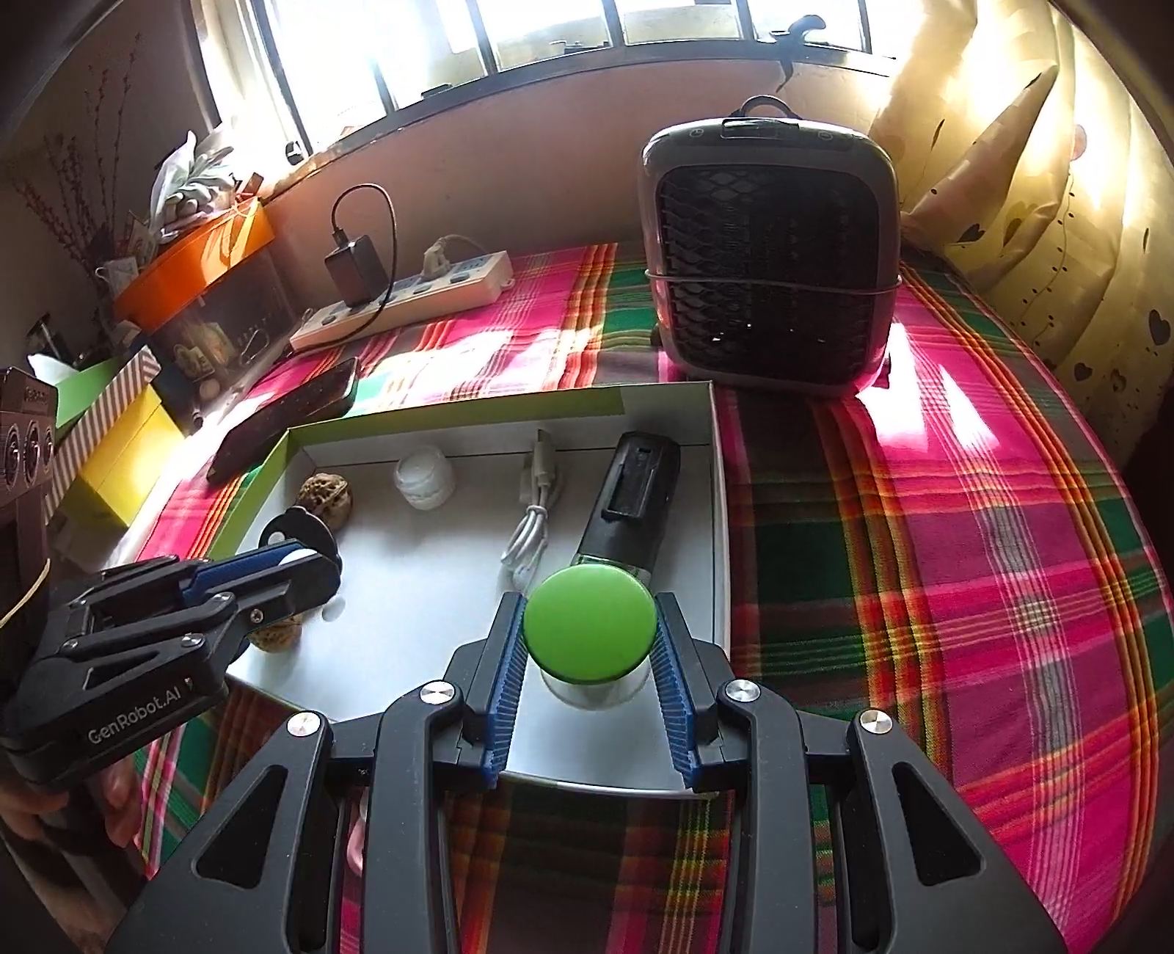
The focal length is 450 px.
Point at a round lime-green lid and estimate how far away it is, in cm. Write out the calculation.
Position in the image: (588, 624)
Endpoints: (523, 624), (656, 624)
Apparent size = 656 - 523 = 133 px
Real size ≈ 3.2 cm
Distance = focal length · real size / apparent size = 450 · 3.2 / 133 = 10.8 cm
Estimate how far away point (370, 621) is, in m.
0.170
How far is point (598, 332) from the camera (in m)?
0.285
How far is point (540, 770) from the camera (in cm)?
12.1
